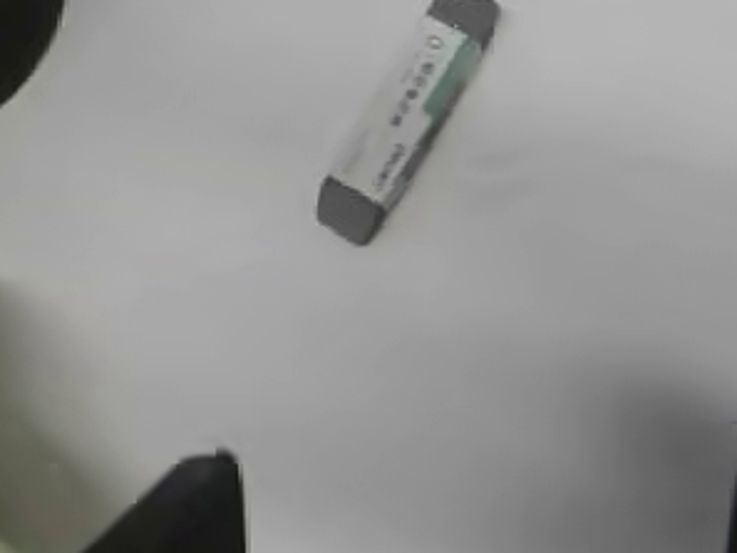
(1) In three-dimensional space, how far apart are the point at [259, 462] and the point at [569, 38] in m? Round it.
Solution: 0.12
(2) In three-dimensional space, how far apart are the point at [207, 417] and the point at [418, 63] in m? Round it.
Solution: 0.10
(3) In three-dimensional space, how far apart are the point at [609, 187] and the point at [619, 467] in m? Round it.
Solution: 0.06
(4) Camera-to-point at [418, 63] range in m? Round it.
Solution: 0.28
